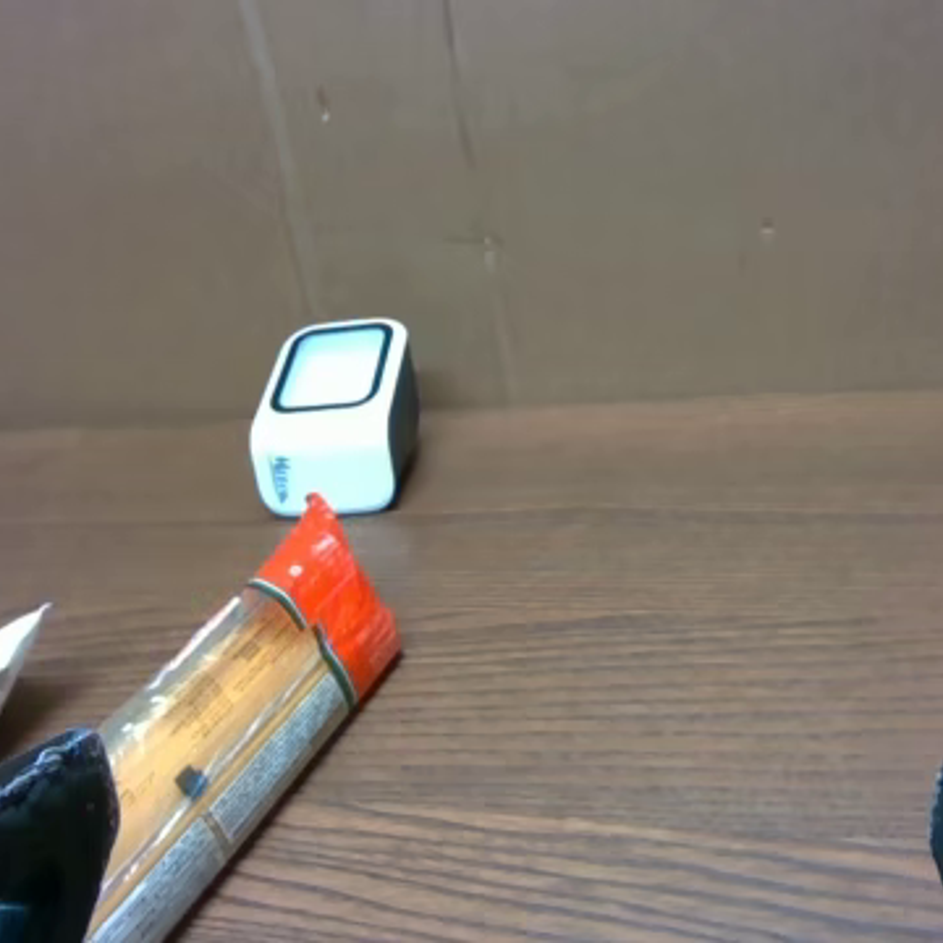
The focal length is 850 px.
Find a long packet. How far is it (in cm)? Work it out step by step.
Position in the image: (239, 711)
Endpoints: (155, 677), (286, 786)
Size in pixels = √((286 - 155)² + (786 - 677)²) = 170 px
Actual size ≈ 6.3 cm
Distance from the camera = focal length × actual size / size in pixels = 850 × 6.3 / 170 = 31.5 cm
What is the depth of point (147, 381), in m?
0.737
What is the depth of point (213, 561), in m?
0.512
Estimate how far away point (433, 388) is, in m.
0.678
